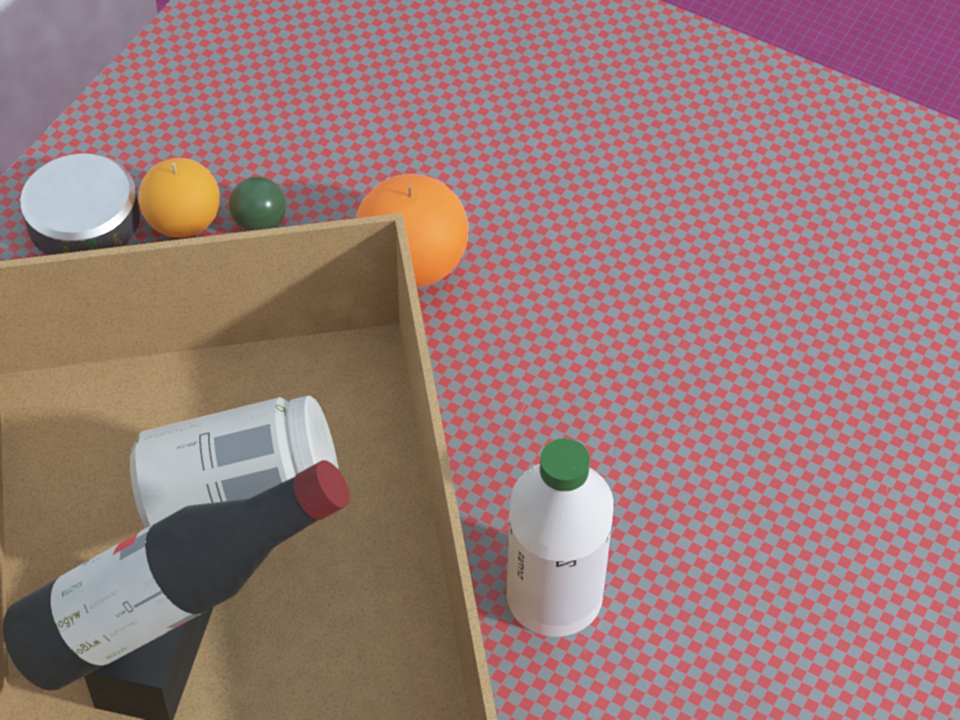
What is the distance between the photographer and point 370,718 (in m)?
1.269

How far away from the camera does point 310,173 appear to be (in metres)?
1.543

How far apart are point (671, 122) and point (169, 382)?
453 mm

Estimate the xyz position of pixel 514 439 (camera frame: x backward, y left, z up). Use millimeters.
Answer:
(-1399, -24, -56)

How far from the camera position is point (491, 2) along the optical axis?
1656 mm

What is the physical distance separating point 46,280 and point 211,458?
21.0 centimetres

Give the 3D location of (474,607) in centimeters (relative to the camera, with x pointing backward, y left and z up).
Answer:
(-118.4, 0.3, -14.7)

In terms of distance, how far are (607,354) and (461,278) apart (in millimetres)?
127

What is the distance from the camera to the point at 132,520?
4.442ft

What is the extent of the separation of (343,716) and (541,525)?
0.186 metres

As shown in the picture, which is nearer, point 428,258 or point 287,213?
point 428,258

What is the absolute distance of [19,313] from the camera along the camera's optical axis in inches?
54.10

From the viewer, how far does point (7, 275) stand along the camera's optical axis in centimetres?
134.0

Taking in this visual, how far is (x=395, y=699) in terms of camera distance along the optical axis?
4.190 feet

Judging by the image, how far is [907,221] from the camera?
4.987 feet

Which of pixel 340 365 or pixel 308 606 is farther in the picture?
pixel 340 365

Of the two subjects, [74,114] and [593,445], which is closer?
[593,445]
